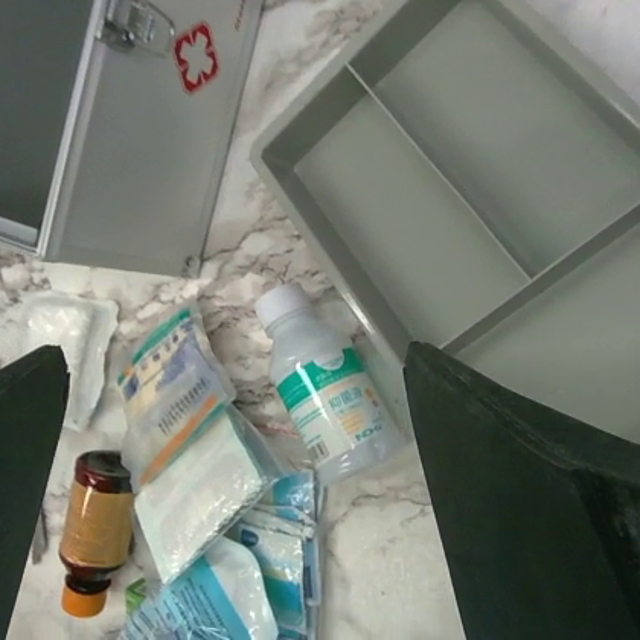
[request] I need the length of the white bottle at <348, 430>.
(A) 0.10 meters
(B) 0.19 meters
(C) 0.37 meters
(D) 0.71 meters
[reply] (A)
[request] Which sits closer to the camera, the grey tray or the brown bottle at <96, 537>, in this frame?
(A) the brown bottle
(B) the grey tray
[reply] (B)
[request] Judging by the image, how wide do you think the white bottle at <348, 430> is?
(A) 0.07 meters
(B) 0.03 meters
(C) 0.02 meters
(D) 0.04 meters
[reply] (D)
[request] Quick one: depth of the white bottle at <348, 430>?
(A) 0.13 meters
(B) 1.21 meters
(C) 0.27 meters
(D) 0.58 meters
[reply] (C)
